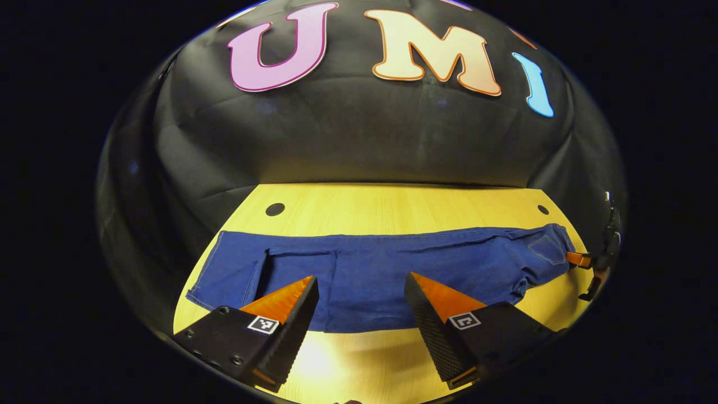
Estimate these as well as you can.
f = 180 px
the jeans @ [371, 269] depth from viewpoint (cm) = 26.8
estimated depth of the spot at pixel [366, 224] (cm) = 37.7
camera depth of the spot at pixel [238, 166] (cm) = 45.6
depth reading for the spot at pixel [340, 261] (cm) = 28.4
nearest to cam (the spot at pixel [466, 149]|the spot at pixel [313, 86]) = spot at pixel [313, 86]
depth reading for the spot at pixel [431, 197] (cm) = 45.0
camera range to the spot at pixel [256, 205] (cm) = 44.7
